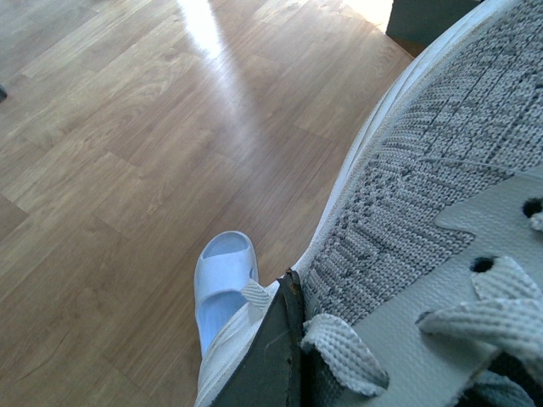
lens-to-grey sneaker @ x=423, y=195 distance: 0.079 metres.
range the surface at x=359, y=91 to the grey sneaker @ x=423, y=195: 0.711 metres.
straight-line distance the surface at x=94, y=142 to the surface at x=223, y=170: 0.308 metres.
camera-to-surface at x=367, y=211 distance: 0.088 metres.
